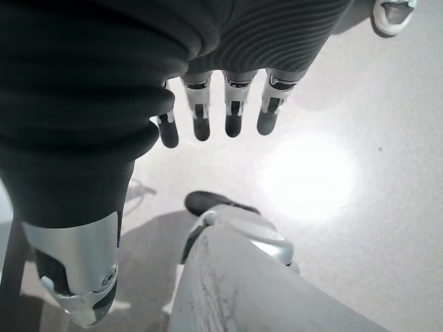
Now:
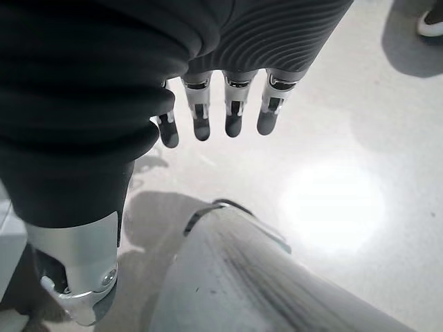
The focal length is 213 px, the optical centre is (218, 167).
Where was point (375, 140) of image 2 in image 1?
[316, 98]
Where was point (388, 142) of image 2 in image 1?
[327, 97]
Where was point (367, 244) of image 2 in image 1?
[338, 191]
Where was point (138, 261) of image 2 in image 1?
[133, 282]
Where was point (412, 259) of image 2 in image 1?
[378, 191]
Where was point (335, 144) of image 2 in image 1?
[283, 112]
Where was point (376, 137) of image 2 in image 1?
[316, 95]
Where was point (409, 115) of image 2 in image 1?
[337, 68]
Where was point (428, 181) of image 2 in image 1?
[370, 120]
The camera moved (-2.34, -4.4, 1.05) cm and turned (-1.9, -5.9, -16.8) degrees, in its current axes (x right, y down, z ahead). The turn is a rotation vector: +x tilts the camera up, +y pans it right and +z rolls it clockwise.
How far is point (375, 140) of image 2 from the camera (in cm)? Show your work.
In image 1: (316, 98)
Lens distortion: small
Without the rotation = (316, 98) rotated by (1.9, 5.9, 16.8) degrees = (363, 123)
Shift in y = 123 − 140 = -17 px
Pixels from centre = 123 − 167 = -44 px
Depth = (focal length × move down − pixels from centre × move ahead) ÷ shift = (213 × (-4.4) − (-44) × 1.05) ÷ (-17) = (-937.2 − (-46.2)) ÷ (-17) = -891 ÷ (-17) = 52.4 cm
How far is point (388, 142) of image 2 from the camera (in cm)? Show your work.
In image 1: (327, 97)
Lens distortion: small
Without the rotation = (327, 97) rotated by (1.9, 5.9, 16.8) degrees = (376, 125)
Shift in y = 125 − 142 = -17 px
Pixels from centre = 125 − 167 = -42 px
Depth = (focal length × move down − pixels from centre × move ahead) ÷ shift = (213 × (-4.4) − (-42) × 1.05) ÷ (-17) = (-937.2 − (-44.1)) ÷ (-17) = -893.1 ÷ (-17) = 52.5 cm
